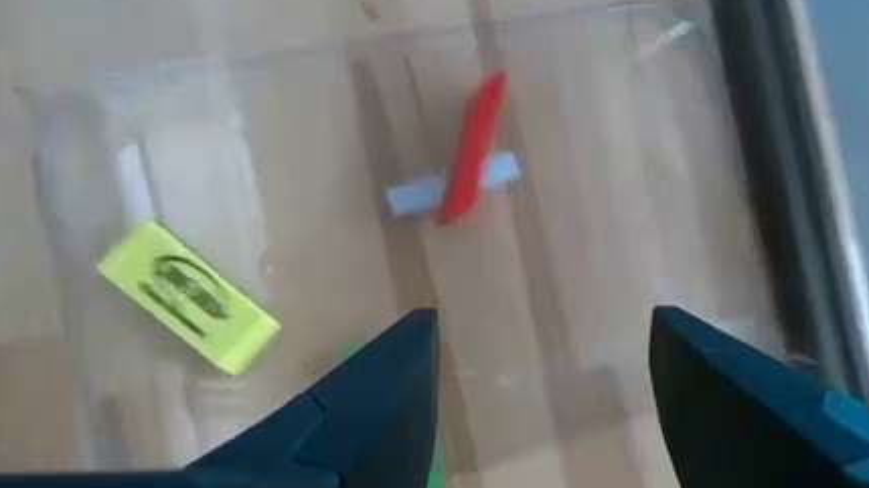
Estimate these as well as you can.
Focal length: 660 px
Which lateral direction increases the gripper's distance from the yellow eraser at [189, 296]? right
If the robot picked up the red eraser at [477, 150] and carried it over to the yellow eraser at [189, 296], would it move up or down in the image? down
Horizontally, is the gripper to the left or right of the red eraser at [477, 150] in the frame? right
